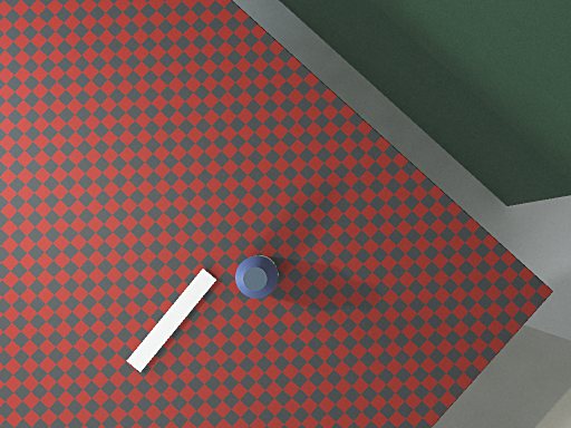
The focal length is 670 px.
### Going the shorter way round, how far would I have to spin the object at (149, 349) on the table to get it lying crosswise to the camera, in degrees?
51 degrees

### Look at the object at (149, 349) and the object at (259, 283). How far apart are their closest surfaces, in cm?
3.5 cm

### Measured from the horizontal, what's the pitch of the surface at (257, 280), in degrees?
0 degrees

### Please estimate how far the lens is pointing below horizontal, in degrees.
87 degrees

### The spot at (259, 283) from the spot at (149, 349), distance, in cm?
23.6 cm

